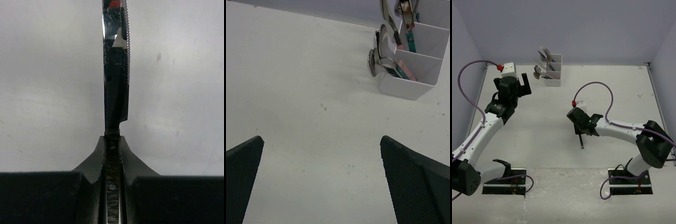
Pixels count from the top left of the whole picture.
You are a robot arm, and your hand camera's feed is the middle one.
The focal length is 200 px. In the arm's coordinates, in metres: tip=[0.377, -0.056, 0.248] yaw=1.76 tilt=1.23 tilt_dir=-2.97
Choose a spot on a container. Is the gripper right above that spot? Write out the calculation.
Container: at (420, 76)
Going straight down, the gripper lands at: (316, 178)
Offset right in the image ≈ 0.220 m
Offset up in the image ≈ 0.210 m
Image right, in the arm's axes = (cos(yaw), sin(yaw)) = (cos(1.76), sin(1.76)) = (-0.188, 0.982)
Image up, in the arm's axes = (-sin(yaw), cos(yaw)) = (-0.982, -0.188)
Move = offset right × image right + offset up × image up = 0.220 × (-0.188, 0.982) + 0.210 × (-0.982, -0.188) = (-0.248, 0.177) m
New position = tip + move = (0.377, -0.056) + (-0.248, 0.177) = (0.129, 0.121) m
Length of the move = √((-0.248)² + 0.177²) = 0.305 m
Lined up (within 0.02 m)? 0.305 ≥ 0.02, so no
